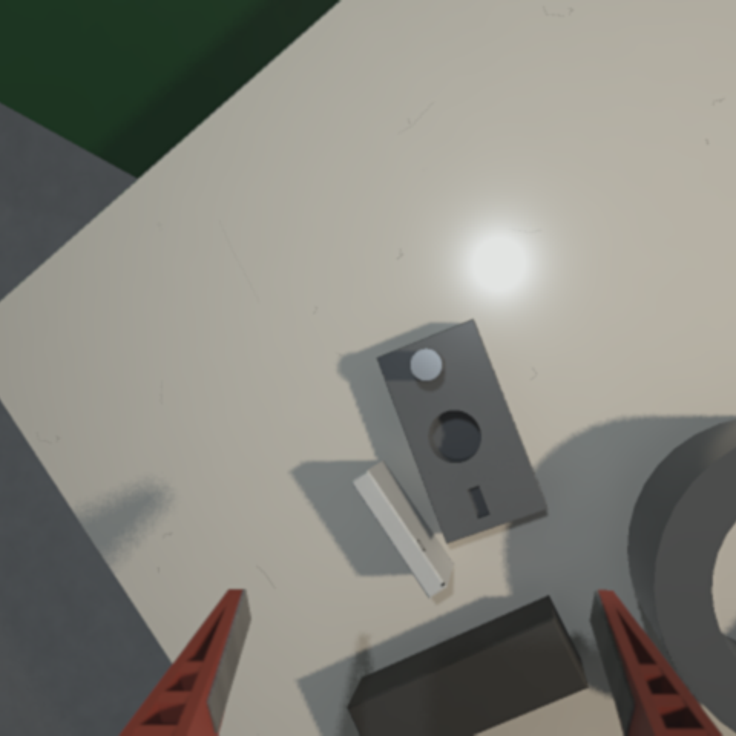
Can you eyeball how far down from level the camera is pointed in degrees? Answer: 77
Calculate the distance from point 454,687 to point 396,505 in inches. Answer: 2.9
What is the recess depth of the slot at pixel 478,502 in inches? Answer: 0.2
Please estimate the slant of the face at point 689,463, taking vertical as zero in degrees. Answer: 0
